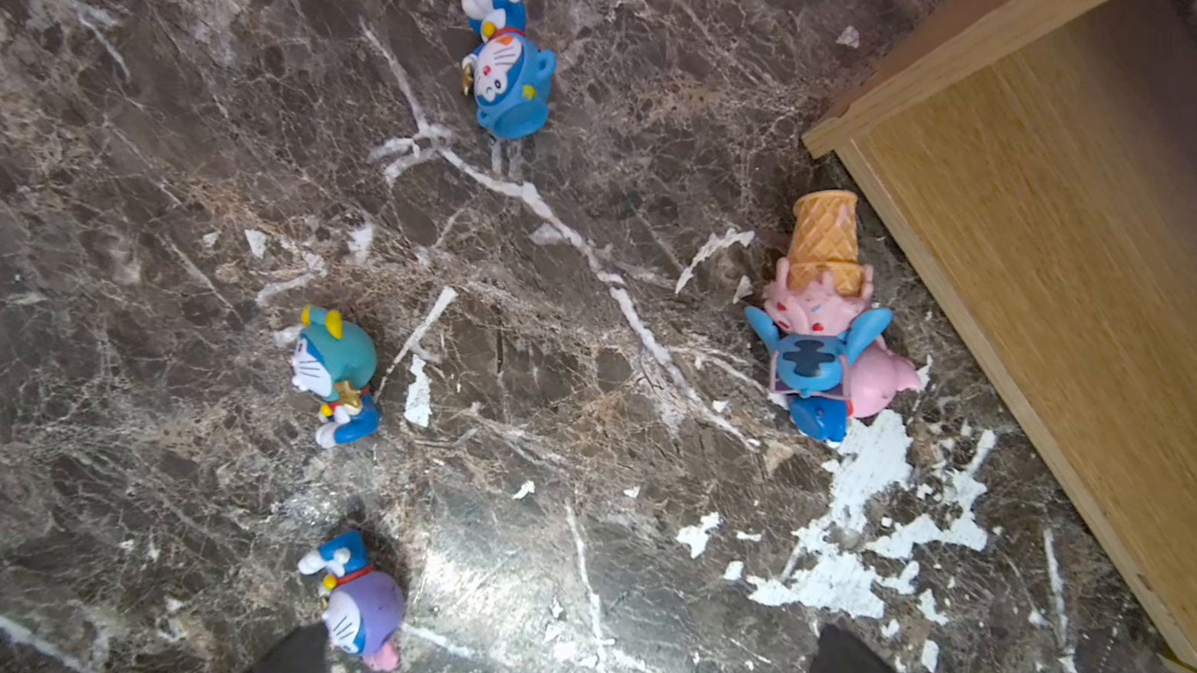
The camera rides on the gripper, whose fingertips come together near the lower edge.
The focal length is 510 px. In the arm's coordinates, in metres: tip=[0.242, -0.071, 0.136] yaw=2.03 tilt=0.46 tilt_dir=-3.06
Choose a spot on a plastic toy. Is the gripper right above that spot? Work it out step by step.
Plastic toy: at (507, 70)
Going straight down, the gripper lands at: (518, 477)
Offset right in the picture ≈ -0.004 m
Offset up in the picture ≈ 0.145 m
Picture right, in the arm's axes = (cos(yaw), sin(yaw)) = (cos(2.03), sin(2.03)) = (-0.443, 0.896)
Picture up, in the arm's axes = (-sin(yaw), cos(yaw)) = (-0.896, -0.443)
Move = offset right · picture right + offset up · picture up = -0.004 · (-0.443, 0.896) + 0.145 · (-0.896, -0.443) = (-0.128, -0.068) m
Target = tip + move = (0.242, -0.071) + (-0.128, -0.068) = (0.114, -0.139) m
Length of the move = √((-0.128)² + (-0.068)²) = 0.145 m
Lined up (within 0.02 m)? 0.145 ≥ 0.02, so no
